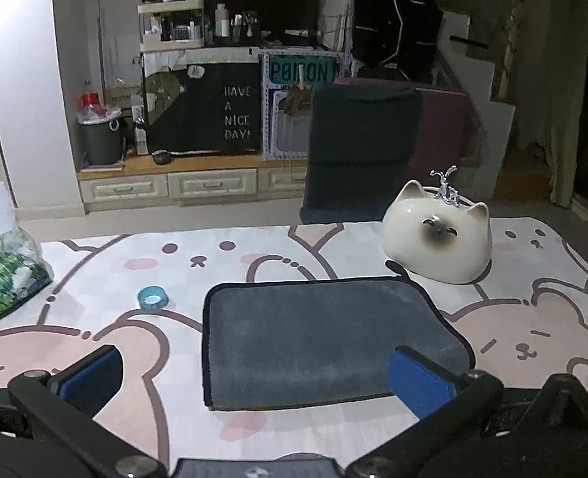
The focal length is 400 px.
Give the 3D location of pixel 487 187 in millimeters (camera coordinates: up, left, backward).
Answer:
(358, -1323, -2523)

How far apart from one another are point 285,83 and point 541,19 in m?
2.10

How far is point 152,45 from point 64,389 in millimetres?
2080

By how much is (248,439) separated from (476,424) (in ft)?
1.05

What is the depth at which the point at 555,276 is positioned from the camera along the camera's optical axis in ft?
1.99

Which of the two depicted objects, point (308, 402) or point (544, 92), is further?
point (544, 92)

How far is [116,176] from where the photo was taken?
201.9cm

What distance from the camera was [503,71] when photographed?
2.09m

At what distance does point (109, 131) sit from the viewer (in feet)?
6.42

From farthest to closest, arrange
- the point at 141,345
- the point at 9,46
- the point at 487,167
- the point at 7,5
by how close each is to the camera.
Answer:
1. the point at 487,167
2. the point at 9,46
3. the point at 7,5
4. the point at 141,345

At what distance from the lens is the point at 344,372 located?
1.321 ft

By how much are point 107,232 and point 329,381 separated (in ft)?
6.08

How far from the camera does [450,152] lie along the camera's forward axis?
2053 mm

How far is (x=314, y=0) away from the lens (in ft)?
6.89

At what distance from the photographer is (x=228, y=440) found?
347 millimetres

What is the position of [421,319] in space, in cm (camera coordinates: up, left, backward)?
(-10.0, -16.3, -48.8)

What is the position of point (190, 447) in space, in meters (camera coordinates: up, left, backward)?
(-0.197, 0.095, -0.336)

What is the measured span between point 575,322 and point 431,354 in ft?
0.99

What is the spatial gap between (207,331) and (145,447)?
155mm

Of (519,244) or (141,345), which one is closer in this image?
(141,345)

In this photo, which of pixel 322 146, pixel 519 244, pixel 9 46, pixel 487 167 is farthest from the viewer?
pixel 487 167

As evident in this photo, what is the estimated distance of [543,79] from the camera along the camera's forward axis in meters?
2.49

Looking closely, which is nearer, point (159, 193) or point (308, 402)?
point (308, 402)
